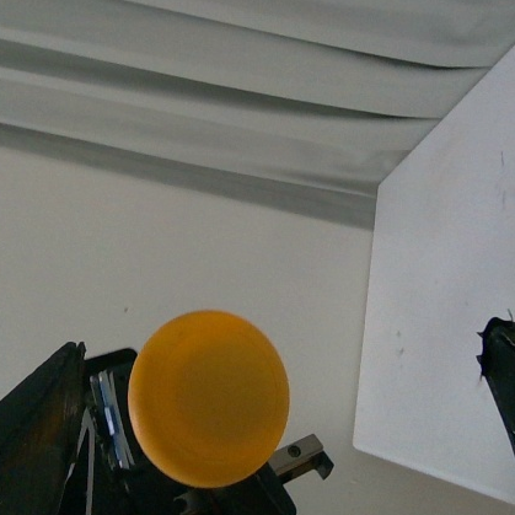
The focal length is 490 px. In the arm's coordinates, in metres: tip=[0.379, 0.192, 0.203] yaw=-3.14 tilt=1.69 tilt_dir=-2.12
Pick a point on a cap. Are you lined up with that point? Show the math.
Cap: at (208, 393)
Where the gripper would land, going straight down: (261, 344)
Error right in the picture ≈ -0.012 m
Error up in the picture ≈ -0.001 m
Picture right, in the arm's axes = (cos(yaw), sin(yaw)) = (cos(-3.14), sin(-3.14)) = (-1.000, -0.002)
Picture up, in the arm's axes = (-sin(yaw), cos(yaw)) = (0.002, -1.000)
Move = error right × picture right + error up × picture up = -0.012 × (-1.000, -0.002) + (-0.001) × (0.002, -1.000) = (0.012, 0.001) m
New position = tip + move = (0.379, 0.192) + (0.012, 0.001) = (0.391, 0.193) m
Distance to move = √(0.012² + 0.001²) = 0.012 m
Lined up (within 0.02 m)? 0.012 < 0.02, so yes
